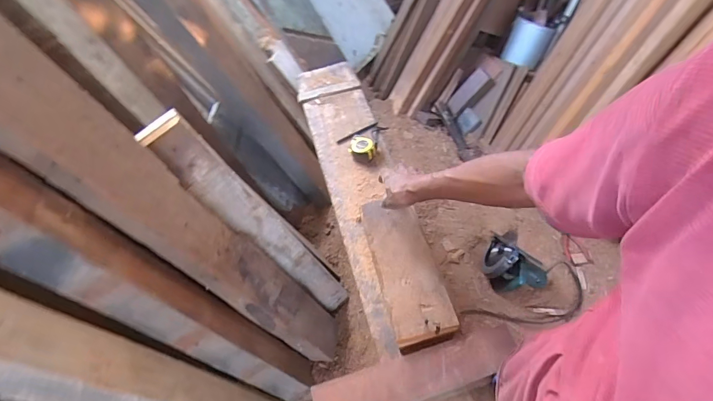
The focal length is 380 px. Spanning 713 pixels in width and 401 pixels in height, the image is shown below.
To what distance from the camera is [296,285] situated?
3.402ft

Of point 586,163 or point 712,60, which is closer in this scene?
point 712,60

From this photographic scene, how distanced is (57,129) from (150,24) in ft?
1.980

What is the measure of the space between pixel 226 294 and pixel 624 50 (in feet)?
4.754

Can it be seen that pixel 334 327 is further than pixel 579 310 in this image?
No

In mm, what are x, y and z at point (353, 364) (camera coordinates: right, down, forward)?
(-9, 486, 1122)

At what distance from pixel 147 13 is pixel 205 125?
31.0 centimetres

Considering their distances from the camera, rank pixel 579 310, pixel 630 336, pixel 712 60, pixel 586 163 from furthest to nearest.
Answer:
1. pixel 579 310
2. pixel 586 163
3. pixel 630 336
4. pixel 712 60

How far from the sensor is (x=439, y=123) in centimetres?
177.5

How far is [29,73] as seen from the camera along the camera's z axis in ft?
1.672

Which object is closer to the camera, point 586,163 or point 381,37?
point 586,163

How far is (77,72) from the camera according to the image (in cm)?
73.0

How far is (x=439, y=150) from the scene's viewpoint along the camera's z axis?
1.694m

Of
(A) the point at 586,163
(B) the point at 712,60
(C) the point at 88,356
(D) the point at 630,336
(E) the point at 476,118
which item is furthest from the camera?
(E) the point at 476,118

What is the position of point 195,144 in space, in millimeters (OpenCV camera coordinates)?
(-330, -115, 775)

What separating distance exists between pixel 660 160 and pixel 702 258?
0.186 ft

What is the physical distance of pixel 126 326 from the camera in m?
0.693

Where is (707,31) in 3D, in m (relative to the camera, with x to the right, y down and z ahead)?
(1.007, -0.485, 1.084)

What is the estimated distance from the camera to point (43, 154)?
0.537 meters

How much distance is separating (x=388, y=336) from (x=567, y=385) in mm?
383

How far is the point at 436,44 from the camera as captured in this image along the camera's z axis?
188.3 centimetres

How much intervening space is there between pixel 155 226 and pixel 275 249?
1.225 ft

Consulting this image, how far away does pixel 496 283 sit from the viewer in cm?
133.3
